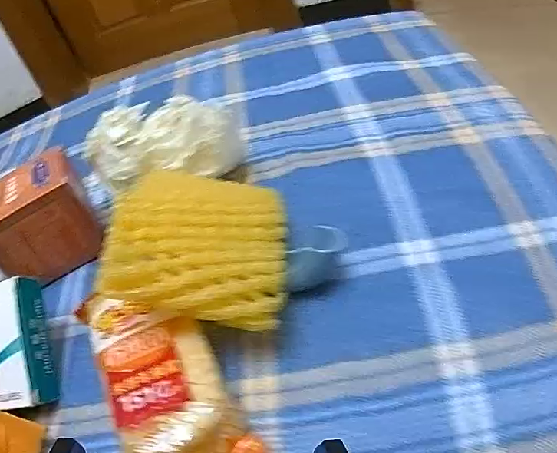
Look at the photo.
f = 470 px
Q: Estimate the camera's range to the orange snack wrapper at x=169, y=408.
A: Estimated at 12.7 cm.
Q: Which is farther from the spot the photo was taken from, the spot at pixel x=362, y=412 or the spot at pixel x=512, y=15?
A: That's the spot at pixel x=512, y=15.
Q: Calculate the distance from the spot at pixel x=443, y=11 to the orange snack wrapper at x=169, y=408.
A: Around 192.6 cm, point to point.
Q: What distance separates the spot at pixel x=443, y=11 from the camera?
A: Roughly 166.9 cm from the viewpoint.
